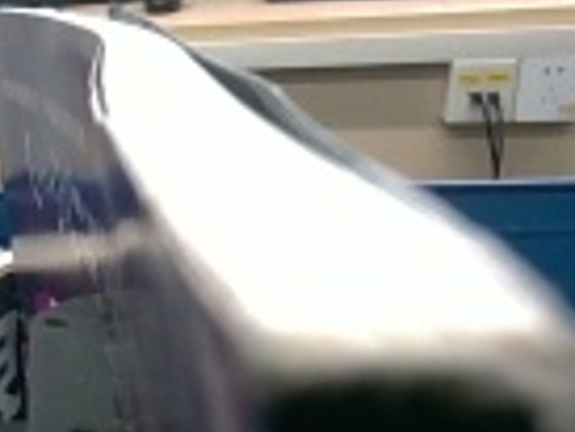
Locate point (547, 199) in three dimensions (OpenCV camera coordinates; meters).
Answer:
(0.059, -0.003, 0.240)

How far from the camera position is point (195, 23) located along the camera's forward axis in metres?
1.322

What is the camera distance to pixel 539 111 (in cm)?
135.3

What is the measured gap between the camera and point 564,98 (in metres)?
1.350

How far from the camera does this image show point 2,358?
0.712 feet

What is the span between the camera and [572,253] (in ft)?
0.801

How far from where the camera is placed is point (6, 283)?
214mm

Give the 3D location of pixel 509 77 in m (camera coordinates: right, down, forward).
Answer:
(0.278, -0.178, 1.336)

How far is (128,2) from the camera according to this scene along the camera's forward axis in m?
1.483

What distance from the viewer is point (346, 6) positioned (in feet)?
4.544

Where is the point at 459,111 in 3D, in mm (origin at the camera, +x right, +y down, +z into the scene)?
(219, -138, 1348)

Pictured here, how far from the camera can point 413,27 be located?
4.316 ft
